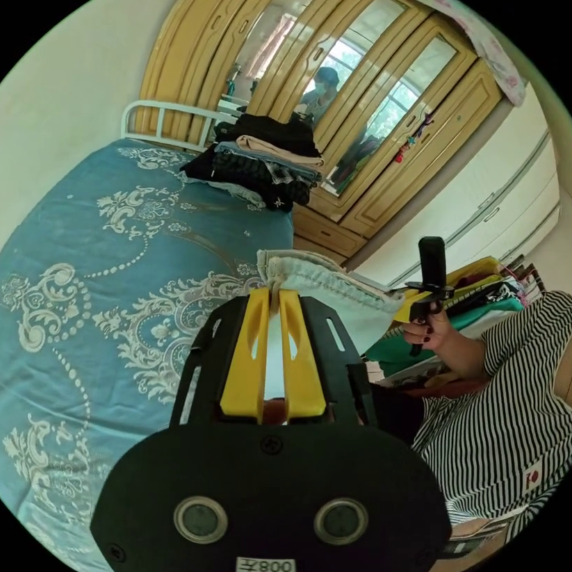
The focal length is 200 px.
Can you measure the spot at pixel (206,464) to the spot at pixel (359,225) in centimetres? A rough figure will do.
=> 192 centimeters
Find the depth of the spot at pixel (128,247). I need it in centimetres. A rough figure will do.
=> 49 centimeters
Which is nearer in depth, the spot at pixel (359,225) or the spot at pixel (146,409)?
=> the spot at pixel (146,409)
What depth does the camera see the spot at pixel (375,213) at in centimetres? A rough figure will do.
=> 159 centimeters
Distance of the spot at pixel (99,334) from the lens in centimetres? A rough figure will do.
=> 34 centimeters
